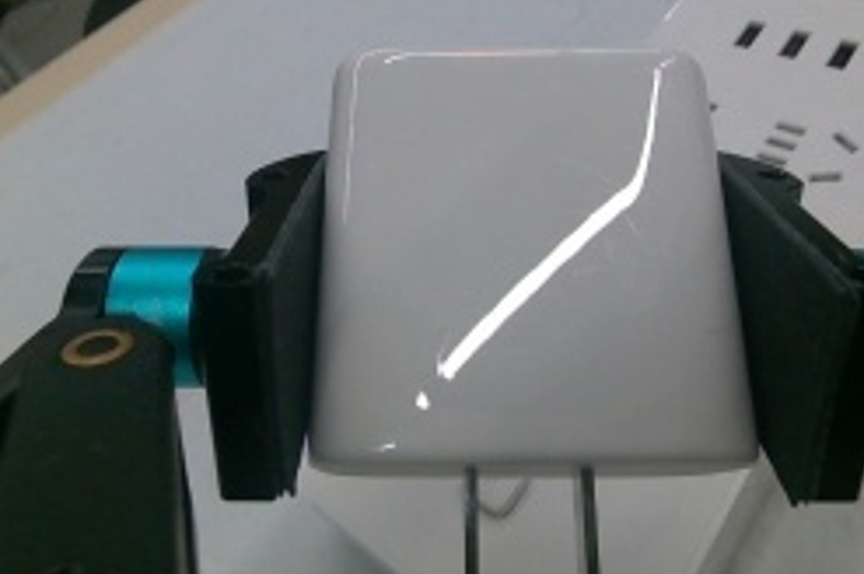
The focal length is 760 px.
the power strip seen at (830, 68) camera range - 8.6in.
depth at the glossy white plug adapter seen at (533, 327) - 3.5in.
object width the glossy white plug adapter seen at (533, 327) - 1.9in.
